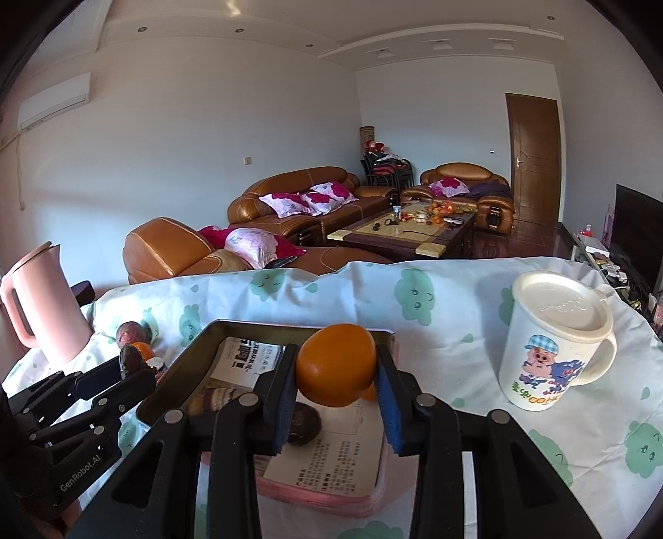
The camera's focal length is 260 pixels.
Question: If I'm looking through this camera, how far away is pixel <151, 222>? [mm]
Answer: approximately 1184 mm

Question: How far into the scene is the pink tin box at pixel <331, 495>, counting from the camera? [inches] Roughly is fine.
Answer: approximately 4 in

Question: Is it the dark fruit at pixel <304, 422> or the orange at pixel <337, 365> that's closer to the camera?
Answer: the orange

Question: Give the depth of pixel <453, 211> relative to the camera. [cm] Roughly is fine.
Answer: approximately 185 cm

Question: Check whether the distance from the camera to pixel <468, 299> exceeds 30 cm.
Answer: no

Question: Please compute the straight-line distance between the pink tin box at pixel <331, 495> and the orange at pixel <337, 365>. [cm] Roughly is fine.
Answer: approximately 8 cm

